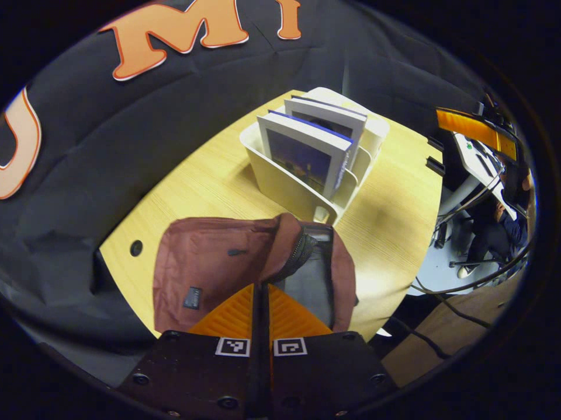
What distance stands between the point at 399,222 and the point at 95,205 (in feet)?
2.68

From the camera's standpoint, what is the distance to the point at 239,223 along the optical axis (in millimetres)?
392

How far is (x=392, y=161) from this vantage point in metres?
0.54

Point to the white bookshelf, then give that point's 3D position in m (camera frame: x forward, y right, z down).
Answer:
(284, 186), at (0.373, 0.009, -0.053)

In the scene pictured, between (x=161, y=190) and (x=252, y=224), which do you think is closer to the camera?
(x=252, y=224)

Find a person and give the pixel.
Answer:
[495,227]

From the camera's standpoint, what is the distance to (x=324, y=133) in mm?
254

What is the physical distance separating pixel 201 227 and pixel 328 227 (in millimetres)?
271

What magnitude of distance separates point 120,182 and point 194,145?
10.89 inches

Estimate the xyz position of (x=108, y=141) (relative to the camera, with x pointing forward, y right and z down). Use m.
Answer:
(0.254, -0.371, -0.182)

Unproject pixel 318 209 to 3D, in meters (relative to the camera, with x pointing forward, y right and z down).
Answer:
(0.358, 0.074, -0.001)

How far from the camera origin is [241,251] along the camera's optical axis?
1.200 feet

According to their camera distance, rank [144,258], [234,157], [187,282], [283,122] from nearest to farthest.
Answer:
[283,122] → [187,282] → [144,258] → [234,157]

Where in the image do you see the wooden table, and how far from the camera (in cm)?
(197,186), 49.9 cm

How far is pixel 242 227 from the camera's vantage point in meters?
0.39

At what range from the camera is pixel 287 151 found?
0.32m

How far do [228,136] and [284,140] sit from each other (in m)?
0.39

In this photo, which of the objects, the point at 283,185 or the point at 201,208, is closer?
the point at 283,185

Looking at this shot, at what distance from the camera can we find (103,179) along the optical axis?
29.7 centimetres

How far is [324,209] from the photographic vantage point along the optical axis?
13.49 inches

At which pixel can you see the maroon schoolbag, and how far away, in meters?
(208,262), 0.353 meters
